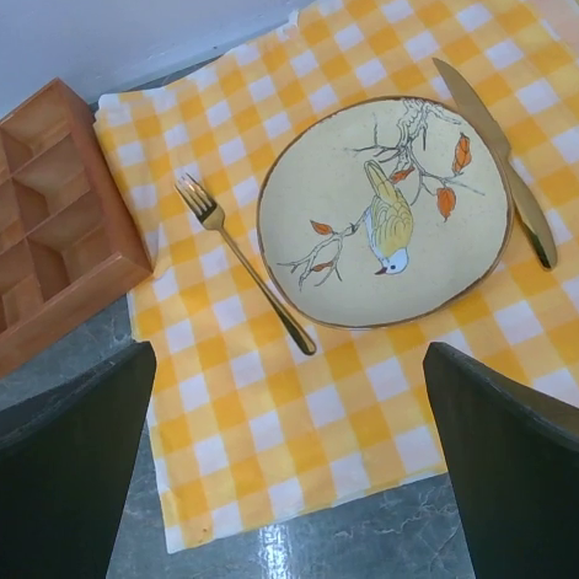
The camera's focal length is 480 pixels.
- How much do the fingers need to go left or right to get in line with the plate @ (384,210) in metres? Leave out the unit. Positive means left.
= -0.075
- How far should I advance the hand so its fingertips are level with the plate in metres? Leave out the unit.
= 0.217
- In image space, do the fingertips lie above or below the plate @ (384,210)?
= below
